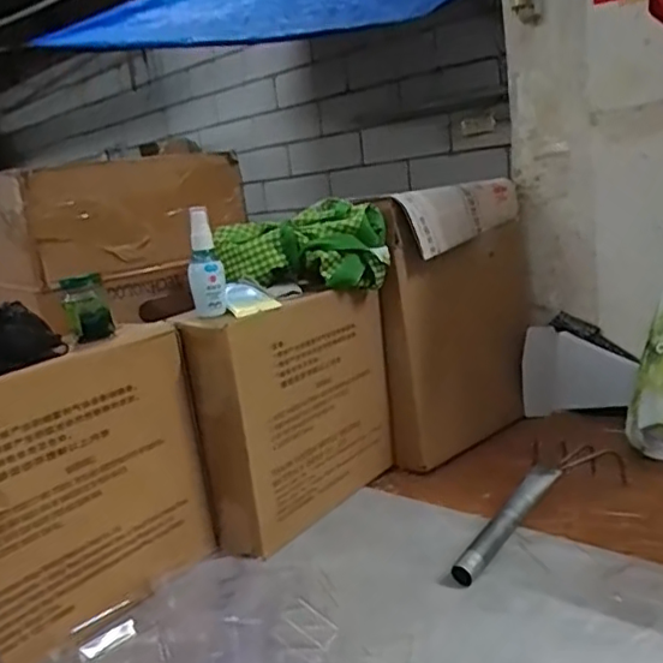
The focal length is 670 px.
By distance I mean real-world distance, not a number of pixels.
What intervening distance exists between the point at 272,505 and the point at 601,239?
0.669 meters

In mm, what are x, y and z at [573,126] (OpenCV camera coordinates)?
(378, -320, 1047)

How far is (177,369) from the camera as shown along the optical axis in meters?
0.736

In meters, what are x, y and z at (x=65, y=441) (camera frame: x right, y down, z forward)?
(-0.252, 0.104, 0.635)

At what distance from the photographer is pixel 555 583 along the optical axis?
0.658 metres

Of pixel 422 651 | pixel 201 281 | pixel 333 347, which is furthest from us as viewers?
pixel 333 347

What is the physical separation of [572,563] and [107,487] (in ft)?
1.574

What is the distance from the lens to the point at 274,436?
763mm

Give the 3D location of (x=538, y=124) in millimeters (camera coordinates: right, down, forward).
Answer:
(336, -336, 1086)

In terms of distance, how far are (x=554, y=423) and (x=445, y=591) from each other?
49.5cm

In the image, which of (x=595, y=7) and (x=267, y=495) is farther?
(x=595, y=7)

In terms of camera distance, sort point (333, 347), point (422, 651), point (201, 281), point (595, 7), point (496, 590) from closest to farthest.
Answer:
1. point (422, 651)
2. point (496, 590)
3. point (201, 281)
4. point (333, 347)
5. point (595, 7)

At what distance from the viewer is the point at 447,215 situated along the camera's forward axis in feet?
3.037

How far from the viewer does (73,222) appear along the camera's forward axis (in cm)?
86.0

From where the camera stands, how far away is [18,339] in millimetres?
631

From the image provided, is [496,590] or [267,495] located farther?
[267,495]

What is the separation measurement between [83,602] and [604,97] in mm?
963

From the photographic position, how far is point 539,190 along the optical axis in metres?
1.103

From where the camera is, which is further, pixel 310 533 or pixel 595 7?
pixel 595 7

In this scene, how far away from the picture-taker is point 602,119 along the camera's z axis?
1.014m

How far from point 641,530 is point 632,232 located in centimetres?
46.9

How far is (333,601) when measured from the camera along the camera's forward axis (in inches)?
25.93

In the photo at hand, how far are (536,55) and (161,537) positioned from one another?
0.892 metres
